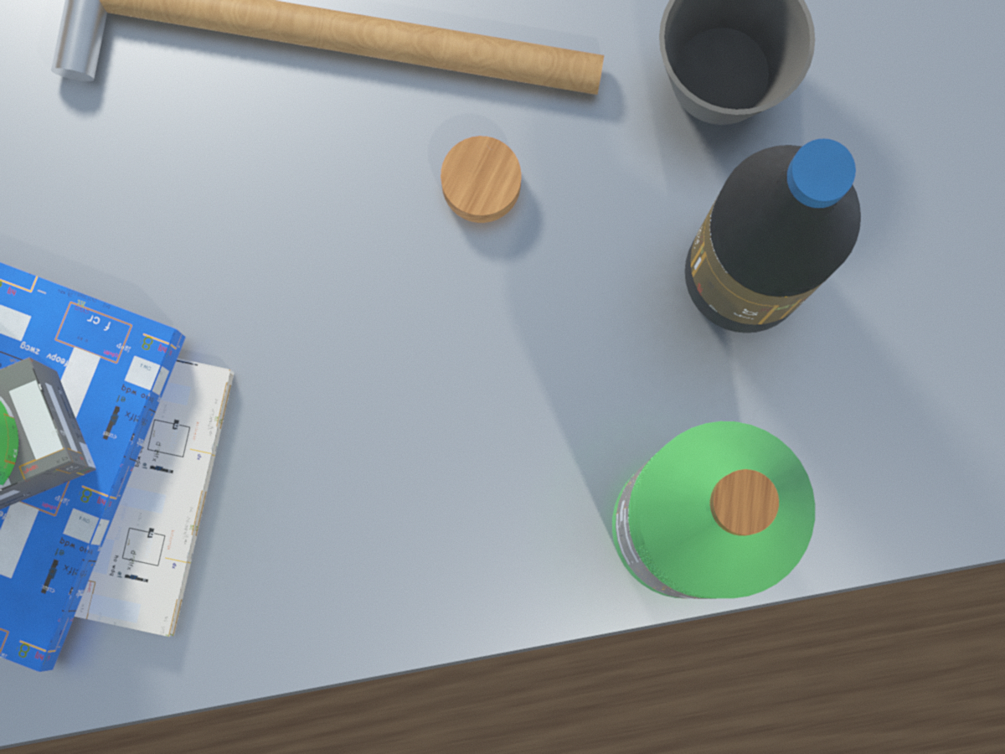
Relative to the bottle at (715, 513), the cylinder at (481, 178) is further back by 31 cm.
In camera coordinates, the cup at (735, 54) has a depth of 126 cm.
From the cylinder at (481, 178) to the bottle at (715, 513) it is 37 cm.
The surface at (641, 460) appears at a camera distance of 124 cm.
In camera coordinates, the surface at (190, 455) has a depth of 122 cm.
As far as I can tell, the surface at (91, 399) is 119 cm from the camera.
The range from the camera to the surface at (165, 497) is 122 cm.
